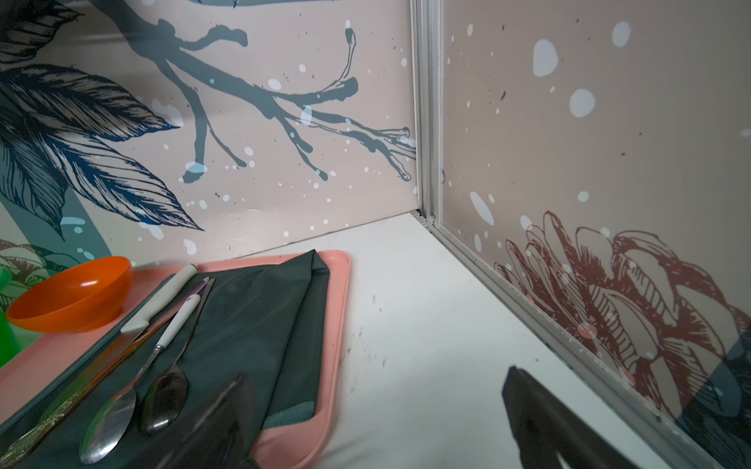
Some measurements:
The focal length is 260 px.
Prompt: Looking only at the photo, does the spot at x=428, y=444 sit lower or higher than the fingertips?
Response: Lower

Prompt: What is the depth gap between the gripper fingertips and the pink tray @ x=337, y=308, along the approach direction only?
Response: About 7.4 inches

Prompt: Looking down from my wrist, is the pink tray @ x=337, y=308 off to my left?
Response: Yes

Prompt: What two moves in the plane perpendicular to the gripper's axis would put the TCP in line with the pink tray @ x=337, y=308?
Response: 2.0 inches to the left, 5.3 inches down

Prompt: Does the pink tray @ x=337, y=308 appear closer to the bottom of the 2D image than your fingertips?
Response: No

